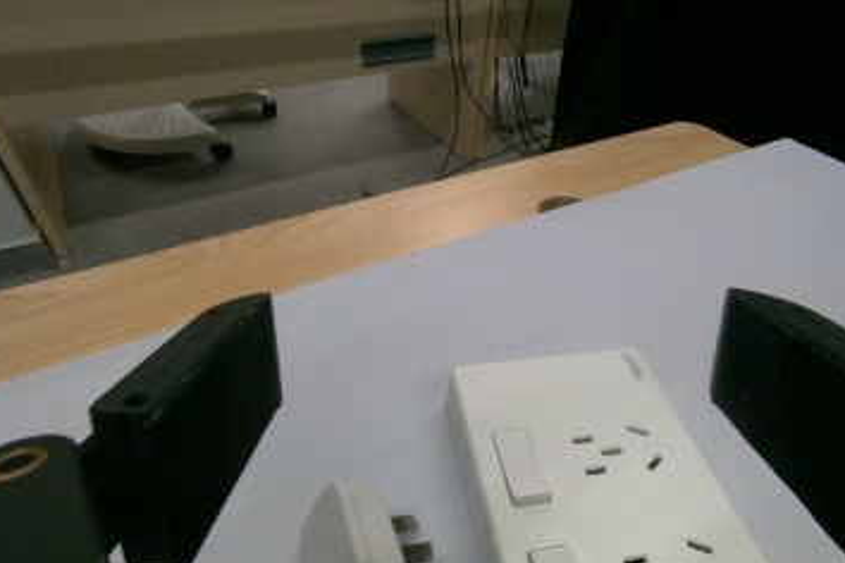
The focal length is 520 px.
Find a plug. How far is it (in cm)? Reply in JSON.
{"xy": [352, 530], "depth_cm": 15.1}
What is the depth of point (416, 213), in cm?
38.2
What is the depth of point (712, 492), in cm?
18.2
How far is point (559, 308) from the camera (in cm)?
28.4
